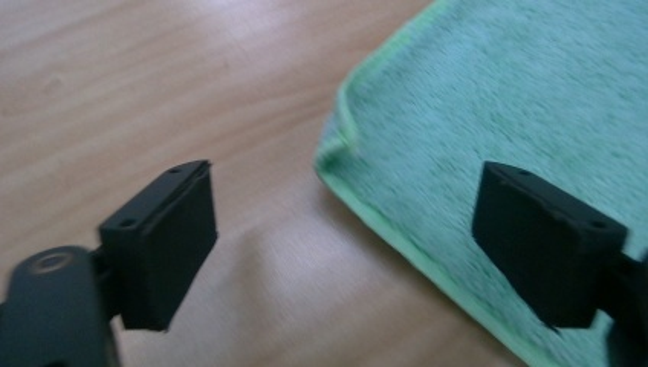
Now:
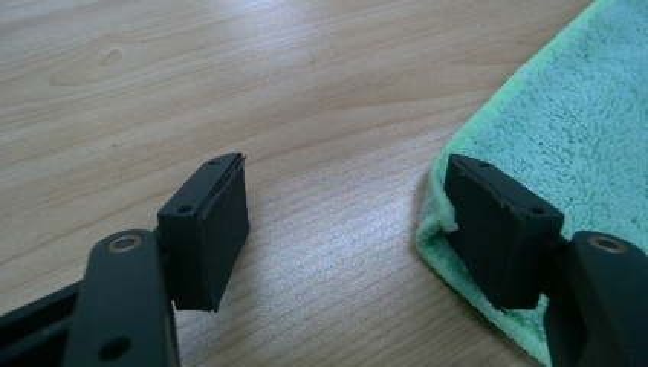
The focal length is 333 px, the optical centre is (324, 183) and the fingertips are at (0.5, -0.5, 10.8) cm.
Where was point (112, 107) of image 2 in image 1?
[57, 128]
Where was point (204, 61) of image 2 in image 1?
[134, 78]
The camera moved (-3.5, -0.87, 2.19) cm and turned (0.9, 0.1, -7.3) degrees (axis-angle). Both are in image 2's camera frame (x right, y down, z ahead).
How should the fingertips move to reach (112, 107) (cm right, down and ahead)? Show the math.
Match in image 1: (57, 128)
Lens distortion: small
With the camera's turn undone = (57, 128) rotated by (-0.9, -0.1, 7.3) degrees = (66, 100)
Disparity in x = 66 - 112 = -46 px
Pixels from centre = 66 - 324 = -258 px
Depth = (focal length × move right - pixels from centre × move ahead) / disparity = (333 × (-3.5) - (-258) × 2.19) / (-46) = (-1165.5 - (-565.02)) / (-46) = -600.48 / (-46) = 13.1 cm
Right of the camera = (x - centre x) × depth / focal length = (112 - 324) × 13.1 / 333 = -8.3 cm
Down from the camera = (y - centre y) × depth / focal length = (107 - 183) × 13.1 / 333 = -3.0 cm
Offset = (right, down, depth) - fingertips = (-8.3, -3.0, 13.1) - (0.5, -0.5, 10.8) = (-8.8, -2.5, 2.3) cm
If I closed now, would that point be between the fingertips? no
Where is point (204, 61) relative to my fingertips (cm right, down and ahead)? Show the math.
Match in image 1: (134, 78)
Lens distortion: small
With the camera's turn undone = (134, 78) rotated by (-0.9, -0.1, 7.3) degrees = (149, 60)
Disparity in x = 149 - 204 = -55 px
Pixels from centre = 149 - 324 = -175 px
Depth = (focal length × move right - pixels from centre × move ahead) / disparity = (333 × (-3.5) - (-175) × 2.19) / (-55) = (-1165.5 - (-383.25)) / (-55) = -782.25 / (-55) = 14.2 cm
Right of the camera = (x - centre x) × depth / focal length = (204 - 324) × 14.2 / 333 = -5.1 cm
Down from the camera = (y - centre y) × depth / focal length = (61 - 183) × 14.2 / 333 = -5.2 cm
Offset = (right, down, depth) - fingertips = (-5.1, -5.2, 14.2) - (0.5, -0.5, 10.8) = (-5.6, -4.7, 3.4) cm
If I closed now, would that point be between the fingertips? no
